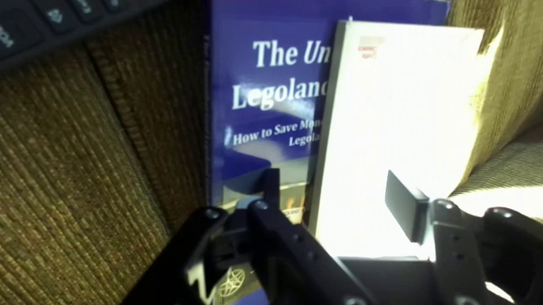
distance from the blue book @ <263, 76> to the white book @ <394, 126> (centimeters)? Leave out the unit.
10.0
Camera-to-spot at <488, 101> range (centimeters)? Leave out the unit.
27.5
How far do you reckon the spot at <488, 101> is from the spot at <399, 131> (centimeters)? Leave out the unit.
13.6
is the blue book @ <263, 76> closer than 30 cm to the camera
yes
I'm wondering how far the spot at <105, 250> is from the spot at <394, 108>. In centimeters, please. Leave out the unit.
17.6
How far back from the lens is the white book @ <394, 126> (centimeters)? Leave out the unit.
19.4
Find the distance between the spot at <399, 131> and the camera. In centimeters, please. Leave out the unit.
19.9
